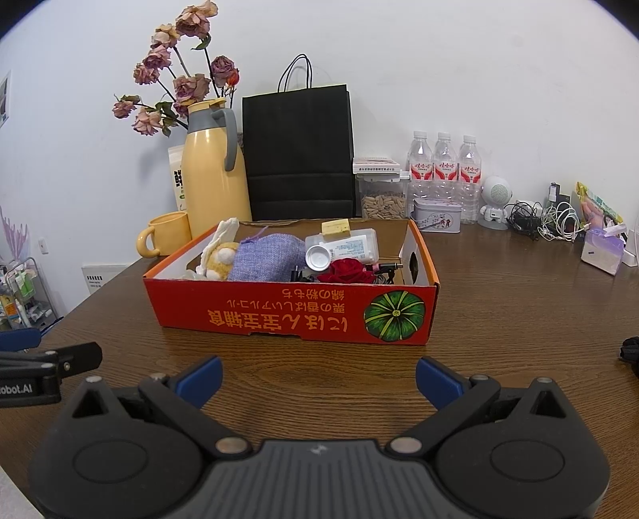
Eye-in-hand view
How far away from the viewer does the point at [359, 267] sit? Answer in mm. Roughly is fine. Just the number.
317
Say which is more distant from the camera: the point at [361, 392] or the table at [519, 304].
table at [519, 304]
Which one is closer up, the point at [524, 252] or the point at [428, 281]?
point at [428, 281]
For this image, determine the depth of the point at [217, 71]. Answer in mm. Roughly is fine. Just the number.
469
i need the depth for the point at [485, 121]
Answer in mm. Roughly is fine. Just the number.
576
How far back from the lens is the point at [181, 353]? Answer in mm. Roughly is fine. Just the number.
296
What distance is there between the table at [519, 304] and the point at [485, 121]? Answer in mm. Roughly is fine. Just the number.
520
